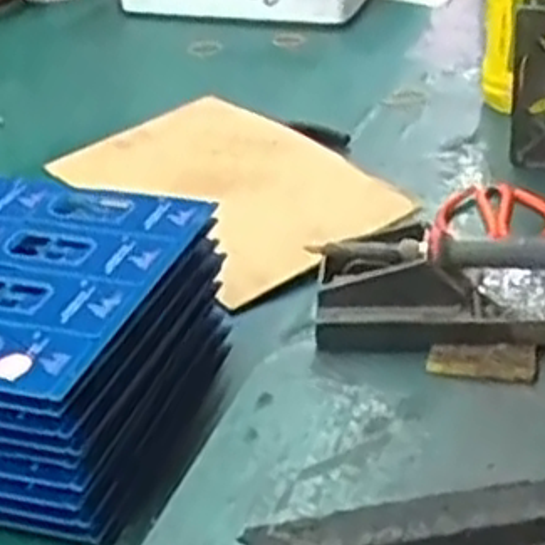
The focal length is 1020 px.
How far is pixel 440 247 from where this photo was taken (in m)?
0.561

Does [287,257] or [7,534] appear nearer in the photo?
[7,534]

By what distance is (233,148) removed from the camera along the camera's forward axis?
0.762m

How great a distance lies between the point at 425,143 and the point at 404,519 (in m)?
0.416

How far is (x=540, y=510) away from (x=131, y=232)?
0.245 m

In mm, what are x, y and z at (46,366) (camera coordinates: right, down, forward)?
(-96, 40, 443)

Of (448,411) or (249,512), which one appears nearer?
(249,512)

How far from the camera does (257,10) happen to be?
40.91 inches

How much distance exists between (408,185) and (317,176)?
0.067 meters

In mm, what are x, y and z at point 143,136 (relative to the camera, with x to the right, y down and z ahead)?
(-99, -105, 794)

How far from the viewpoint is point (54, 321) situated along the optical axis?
0.473 metres

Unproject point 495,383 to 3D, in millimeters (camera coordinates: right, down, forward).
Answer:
(117, 58, 531)

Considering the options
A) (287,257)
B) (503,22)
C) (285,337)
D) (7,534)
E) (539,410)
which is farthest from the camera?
(503,22)

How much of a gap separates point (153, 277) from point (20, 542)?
13.4cm

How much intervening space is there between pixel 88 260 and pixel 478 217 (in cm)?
28.1

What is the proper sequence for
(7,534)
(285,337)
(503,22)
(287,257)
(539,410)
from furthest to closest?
(503,22), (287,257), (285,337), (539,410), (7,534)

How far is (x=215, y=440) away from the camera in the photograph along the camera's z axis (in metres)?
0.514

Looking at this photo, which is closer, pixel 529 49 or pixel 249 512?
pixel 249 512

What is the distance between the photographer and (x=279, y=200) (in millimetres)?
702

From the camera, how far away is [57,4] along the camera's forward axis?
1.165 m

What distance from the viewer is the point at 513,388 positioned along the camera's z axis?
528mm

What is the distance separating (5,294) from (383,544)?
0.213 meters

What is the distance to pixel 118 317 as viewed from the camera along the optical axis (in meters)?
0.475
